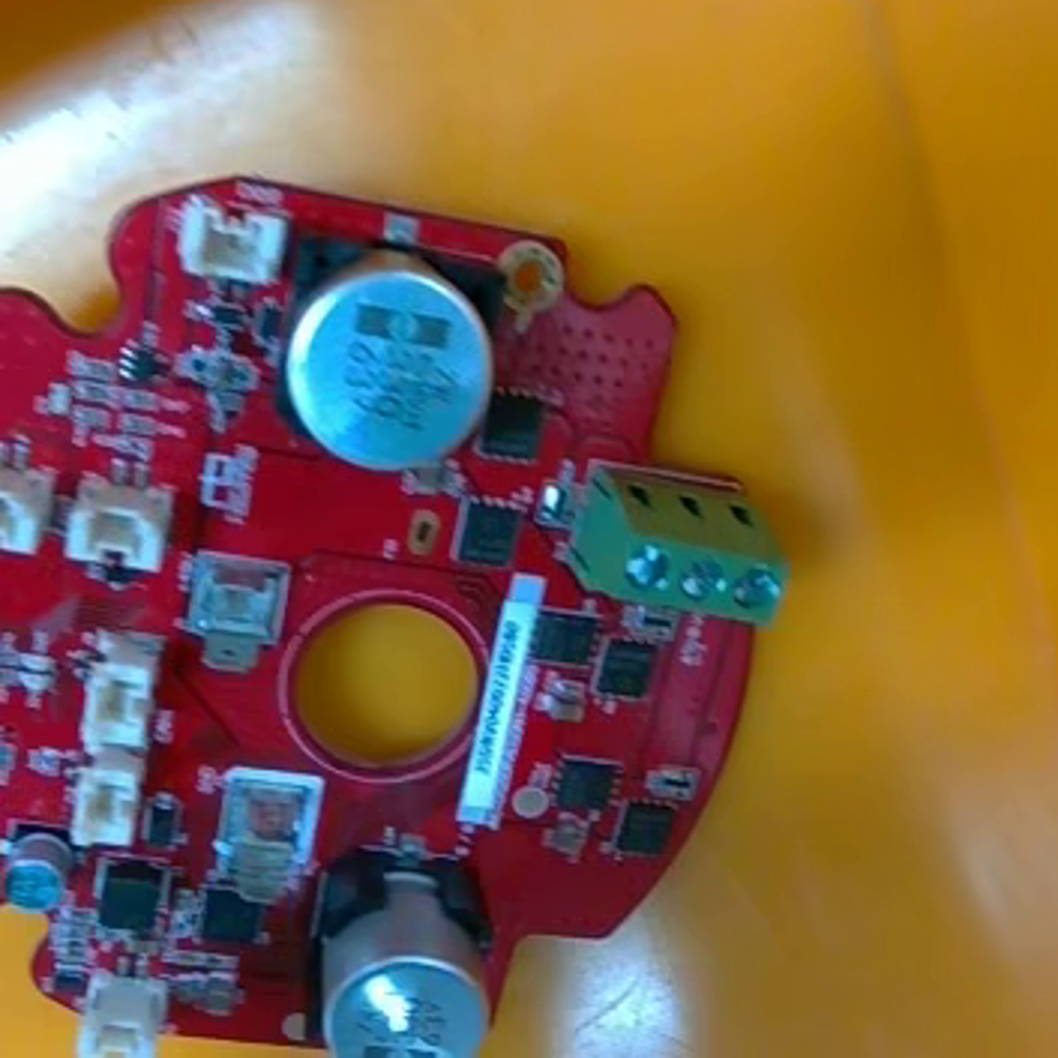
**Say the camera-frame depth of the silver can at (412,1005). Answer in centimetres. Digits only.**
11.2

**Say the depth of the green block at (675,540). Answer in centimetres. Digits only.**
10.1

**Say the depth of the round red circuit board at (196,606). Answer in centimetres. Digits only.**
11.2

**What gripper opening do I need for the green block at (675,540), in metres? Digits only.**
0.019

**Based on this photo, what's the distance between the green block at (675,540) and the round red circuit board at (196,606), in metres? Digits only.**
0.045

